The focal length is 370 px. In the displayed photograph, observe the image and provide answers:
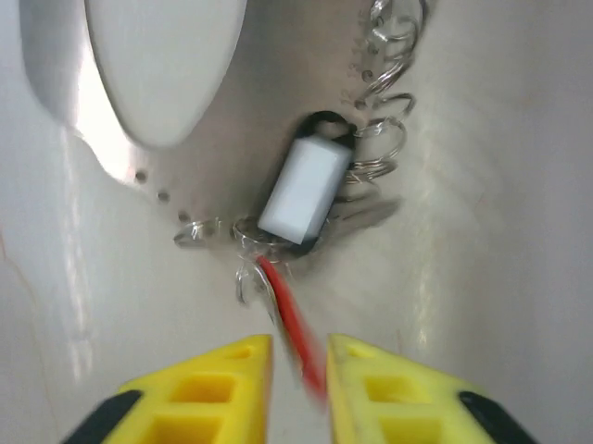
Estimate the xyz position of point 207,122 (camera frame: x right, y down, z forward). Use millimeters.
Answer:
(-30, -34, 125)

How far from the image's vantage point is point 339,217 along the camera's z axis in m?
0.136

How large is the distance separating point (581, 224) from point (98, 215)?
0.190 meters

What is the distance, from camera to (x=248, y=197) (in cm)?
13.0

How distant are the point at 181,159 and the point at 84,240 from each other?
0.139ft

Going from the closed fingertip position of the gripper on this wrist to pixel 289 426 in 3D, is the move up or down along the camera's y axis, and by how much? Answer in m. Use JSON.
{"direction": "down", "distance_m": 0.046}

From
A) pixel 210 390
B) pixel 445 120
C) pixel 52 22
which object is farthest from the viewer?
pixel 445 120

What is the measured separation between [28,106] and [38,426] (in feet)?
0.358

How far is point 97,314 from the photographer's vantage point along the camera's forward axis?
0.411 feet

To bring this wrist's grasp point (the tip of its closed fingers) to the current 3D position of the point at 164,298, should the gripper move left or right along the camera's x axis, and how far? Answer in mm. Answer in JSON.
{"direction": "left", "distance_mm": 47}

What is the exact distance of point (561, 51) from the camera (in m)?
0.143

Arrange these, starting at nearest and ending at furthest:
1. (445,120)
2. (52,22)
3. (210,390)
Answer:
(210,390)
(52,22)
(445,120)

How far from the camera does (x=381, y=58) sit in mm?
132

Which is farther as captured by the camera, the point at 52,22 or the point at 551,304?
the point at 551,304

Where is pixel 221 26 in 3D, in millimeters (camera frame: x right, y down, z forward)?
(-25, -66, 122)

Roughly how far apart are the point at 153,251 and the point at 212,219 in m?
0.023

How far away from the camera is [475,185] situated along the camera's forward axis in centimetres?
14.3

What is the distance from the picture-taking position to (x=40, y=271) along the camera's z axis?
0.121 m

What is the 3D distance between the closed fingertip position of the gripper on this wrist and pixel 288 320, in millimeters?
39

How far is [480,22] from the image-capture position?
0.447ft

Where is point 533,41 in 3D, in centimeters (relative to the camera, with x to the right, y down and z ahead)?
(9.3, -7.1, 14.0)

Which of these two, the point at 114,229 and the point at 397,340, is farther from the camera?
the point at 397,340

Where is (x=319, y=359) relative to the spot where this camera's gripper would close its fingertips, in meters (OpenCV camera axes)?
(0.008, 0.019, 0.045)

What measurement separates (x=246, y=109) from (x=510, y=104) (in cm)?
10.3

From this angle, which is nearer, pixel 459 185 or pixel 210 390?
pixel 210 390

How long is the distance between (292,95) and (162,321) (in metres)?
0.092

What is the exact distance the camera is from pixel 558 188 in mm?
149
